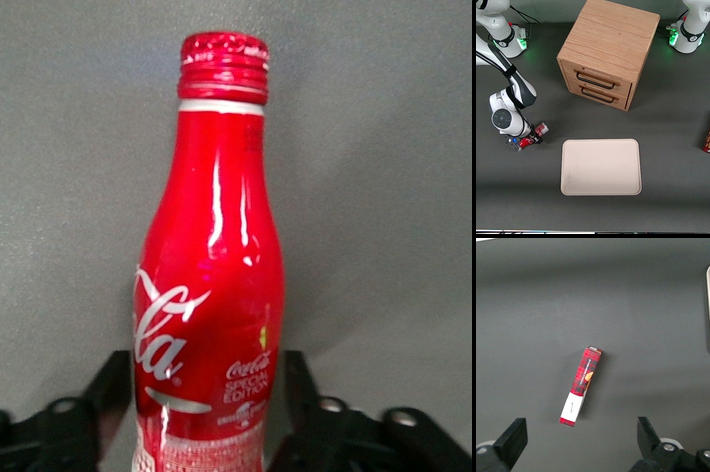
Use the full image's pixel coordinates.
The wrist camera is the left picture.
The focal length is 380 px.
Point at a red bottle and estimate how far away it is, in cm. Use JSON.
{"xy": [212, 246], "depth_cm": 10.3}
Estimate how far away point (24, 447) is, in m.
0.09
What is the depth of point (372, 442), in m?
0.10
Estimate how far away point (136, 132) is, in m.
0.14
